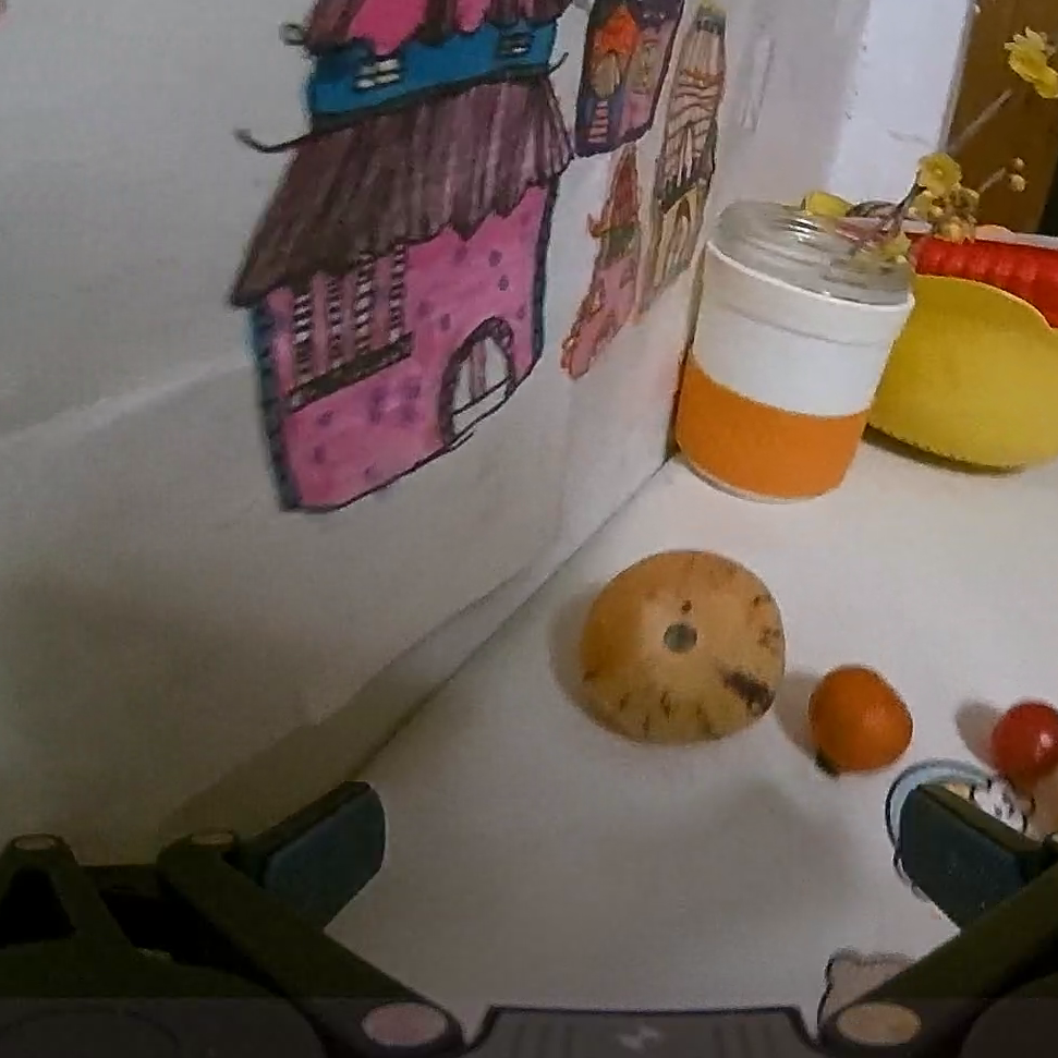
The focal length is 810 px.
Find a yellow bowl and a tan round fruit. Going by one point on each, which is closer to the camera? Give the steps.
Yellow bowl: pixel (982, 381), depth ≈ 33.0 cm
Tan round fruit: pixel (685, 637), depth ≈ 18.9 cm
Depths: 18.9 < 33.0
Closer to the camera: tan round fruit
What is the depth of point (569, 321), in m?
0.174
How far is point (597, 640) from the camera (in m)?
0.195
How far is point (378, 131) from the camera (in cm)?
10.2
